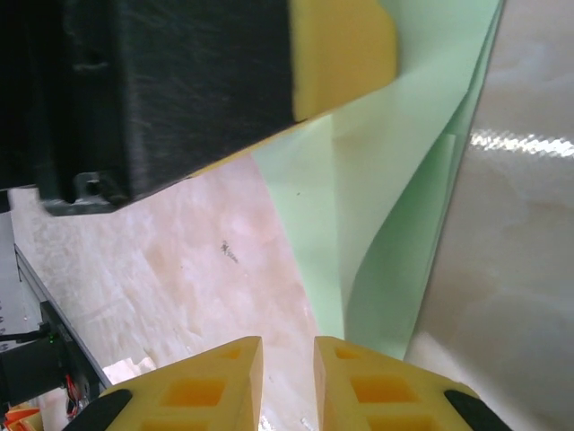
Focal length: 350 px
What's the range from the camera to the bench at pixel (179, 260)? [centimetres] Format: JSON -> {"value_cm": 19.0}
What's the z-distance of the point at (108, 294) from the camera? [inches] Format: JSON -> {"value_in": 11.2}
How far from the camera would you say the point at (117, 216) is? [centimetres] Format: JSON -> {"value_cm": 24.4}
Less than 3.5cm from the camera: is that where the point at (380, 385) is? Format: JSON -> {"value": false}
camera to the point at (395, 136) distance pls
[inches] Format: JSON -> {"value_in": 3.7}
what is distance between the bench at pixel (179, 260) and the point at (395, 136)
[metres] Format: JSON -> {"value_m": 0.137}
